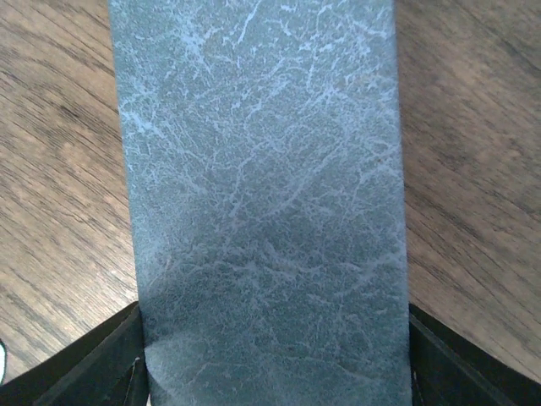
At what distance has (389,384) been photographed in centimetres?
7.5

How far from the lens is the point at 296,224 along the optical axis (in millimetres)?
74

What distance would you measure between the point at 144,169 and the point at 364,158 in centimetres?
5.1

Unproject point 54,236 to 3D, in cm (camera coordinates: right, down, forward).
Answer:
(-8.1, 1.3, 12.4)

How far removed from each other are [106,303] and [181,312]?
6.1cm

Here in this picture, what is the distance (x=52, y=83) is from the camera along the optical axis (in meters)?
0.118

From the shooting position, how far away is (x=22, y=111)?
0.121 m

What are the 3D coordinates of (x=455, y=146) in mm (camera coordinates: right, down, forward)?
(59, -18, 103)

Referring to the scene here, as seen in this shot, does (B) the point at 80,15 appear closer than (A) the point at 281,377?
No

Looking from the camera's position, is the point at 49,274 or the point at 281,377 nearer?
the point at 281,377

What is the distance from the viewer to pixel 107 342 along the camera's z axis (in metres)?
0.070

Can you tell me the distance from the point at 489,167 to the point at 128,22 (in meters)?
0.110

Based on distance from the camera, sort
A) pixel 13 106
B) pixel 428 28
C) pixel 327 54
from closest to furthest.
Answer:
pixel 327 54
pixel 428 28
pixel 13 106

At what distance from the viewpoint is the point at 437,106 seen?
103mm

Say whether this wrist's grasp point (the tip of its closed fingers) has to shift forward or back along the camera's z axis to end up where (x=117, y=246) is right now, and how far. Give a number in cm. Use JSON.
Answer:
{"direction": "forward", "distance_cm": 2.6}

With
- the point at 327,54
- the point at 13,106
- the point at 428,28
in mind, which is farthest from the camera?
the point at 13,106

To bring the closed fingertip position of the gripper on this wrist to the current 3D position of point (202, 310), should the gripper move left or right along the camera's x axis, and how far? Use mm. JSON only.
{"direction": "left", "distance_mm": 18}

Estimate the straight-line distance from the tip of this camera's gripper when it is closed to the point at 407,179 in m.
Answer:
0.061

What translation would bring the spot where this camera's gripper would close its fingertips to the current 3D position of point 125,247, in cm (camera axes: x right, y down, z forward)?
(-5.4, -1.8, 2.6)

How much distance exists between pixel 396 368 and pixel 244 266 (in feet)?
0.138

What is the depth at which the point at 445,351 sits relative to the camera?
67 millimetres

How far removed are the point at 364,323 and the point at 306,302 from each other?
14 mm

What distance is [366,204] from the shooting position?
0.237 ft

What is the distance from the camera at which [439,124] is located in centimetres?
10.3

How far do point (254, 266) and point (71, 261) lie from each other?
0.283 ft

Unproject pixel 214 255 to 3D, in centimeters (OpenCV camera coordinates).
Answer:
(-1.3, 1.2, 7.8)

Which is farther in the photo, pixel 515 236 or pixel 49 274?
pixel 49 274
